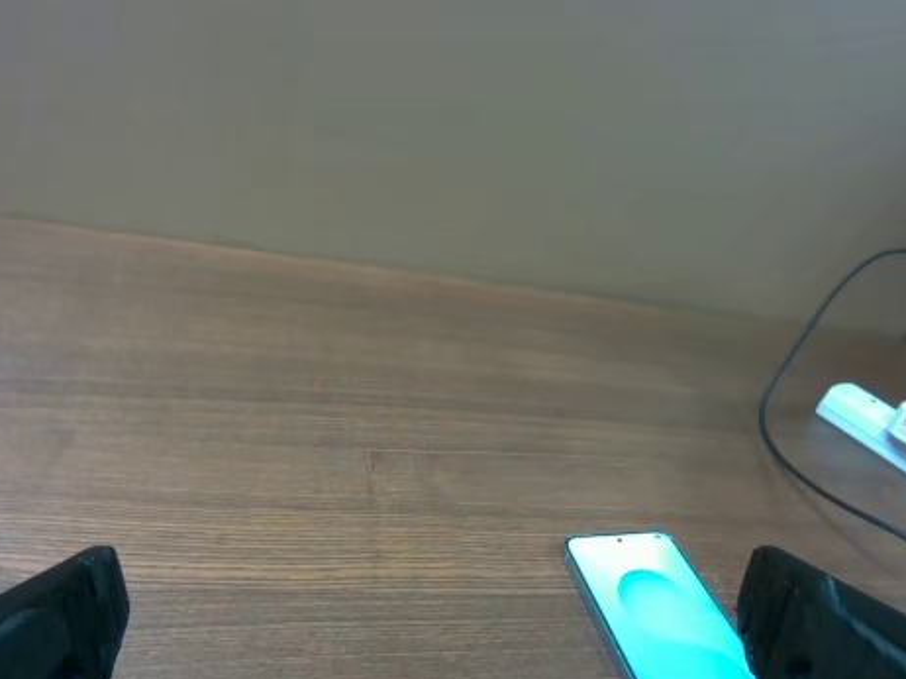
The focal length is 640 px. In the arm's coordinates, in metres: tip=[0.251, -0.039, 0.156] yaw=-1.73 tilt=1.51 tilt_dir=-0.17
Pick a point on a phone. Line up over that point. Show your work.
Phone: pixel (671, 638)
Going straight down, the gripper lands: below the picture
Offset right in the picture ≈ 0.151 m
Offset up in the picture ≈ 0.128 m
Picture right, in the arm's axes = (cos(yaw), sin(yaw)) = (cos(-1.73), sin(-1.73)) = (-0.159, -0.987)
Picture up, in the arm's axes = (-sin(yaw), cos(yaw)) = (0.987, -0.159)
Move = offset right * picture right + offset up * picture up = 0.151 * (-0.159, -0.987) + 0.128 * (0.987, -0.159) = (0.102, -0.169) m
Goal = tip + move = (0.251, -0.039) + (0.102, -0.169) = (0.353, -0.208) m
Distance to move = sqrt(0.102^2 + (-0.169)^2) = 0.197 m
Lined up before moving (within 0.02 m)? 0.197 >= 0.02, so no
